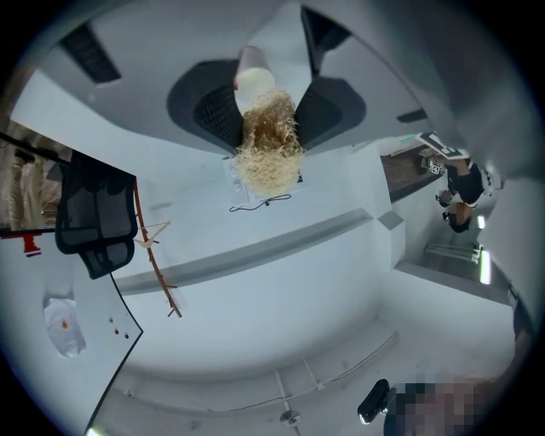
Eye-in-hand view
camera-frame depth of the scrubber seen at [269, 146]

Its depth is about 8.7 centimetres.

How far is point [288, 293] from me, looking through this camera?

Estimated at 104.1 centimetres.

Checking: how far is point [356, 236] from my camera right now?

Maybe 116.8 centimetres.

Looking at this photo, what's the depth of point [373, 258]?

124.4 centimetres.

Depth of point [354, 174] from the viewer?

I'd say 127.0 centimetres.

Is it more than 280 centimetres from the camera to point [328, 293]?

No

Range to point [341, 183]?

About 126.7 centimetres.

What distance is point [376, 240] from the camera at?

It's roughly 122.7 centimetres from the lens.

